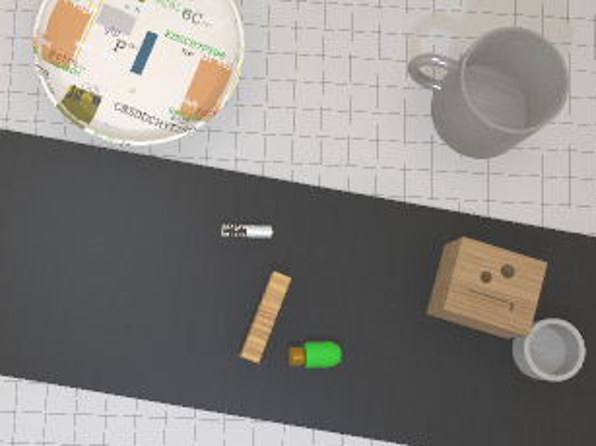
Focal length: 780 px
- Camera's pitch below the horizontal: 77 degrees
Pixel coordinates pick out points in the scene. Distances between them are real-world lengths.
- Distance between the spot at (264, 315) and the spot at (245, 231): 8 cm
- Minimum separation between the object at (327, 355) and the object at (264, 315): 2 cm
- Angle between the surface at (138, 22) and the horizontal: 0 degrees
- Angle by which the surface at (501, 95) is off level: 0 degrees
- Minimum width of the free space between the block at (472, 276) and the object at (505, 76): 9 cm
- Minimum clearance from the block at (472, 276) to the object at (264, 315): 13 cm
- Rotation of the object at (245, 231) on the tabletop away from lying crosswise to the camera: 2 degrees
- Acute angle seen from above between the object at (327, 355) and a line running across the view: 4 degrees
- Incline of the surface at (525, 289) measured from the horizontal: 0 degrees
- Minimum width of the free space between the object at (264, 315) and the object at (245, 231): 3 cm
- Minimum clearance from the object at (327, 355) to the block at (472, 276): 9 cm
